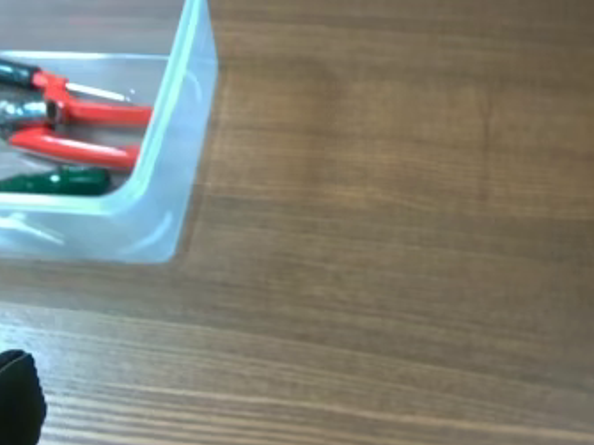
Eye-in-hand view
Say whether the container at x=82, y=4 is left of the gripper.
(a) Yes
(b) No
(a)
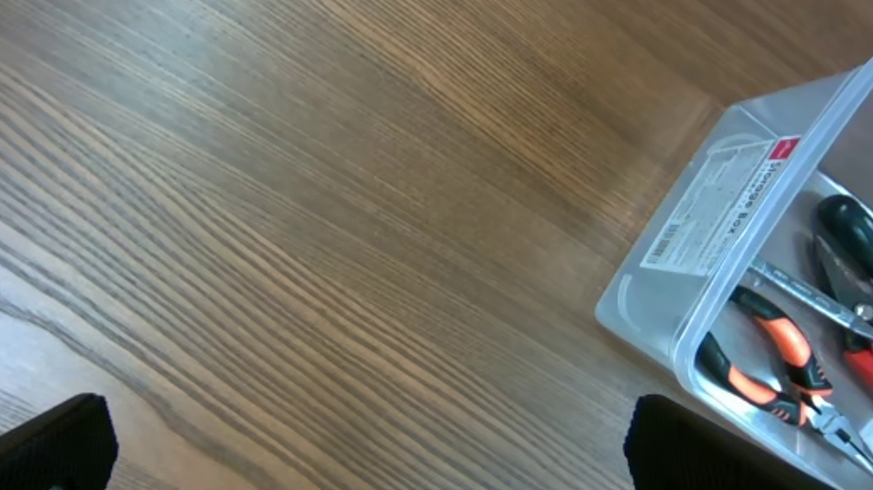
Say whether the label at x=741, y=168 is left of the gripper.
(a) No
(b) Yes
(a)
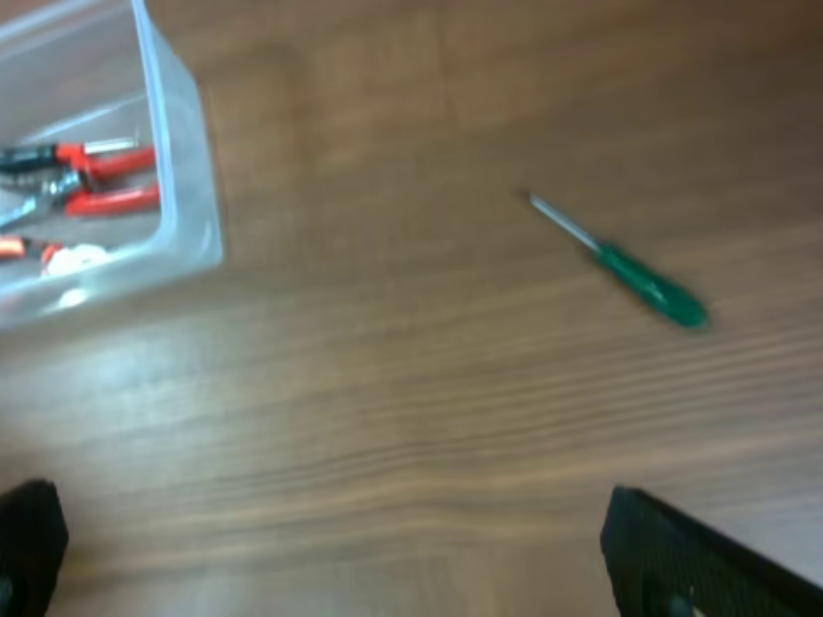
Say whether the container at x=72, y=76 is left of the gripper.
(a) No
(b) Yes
(b)
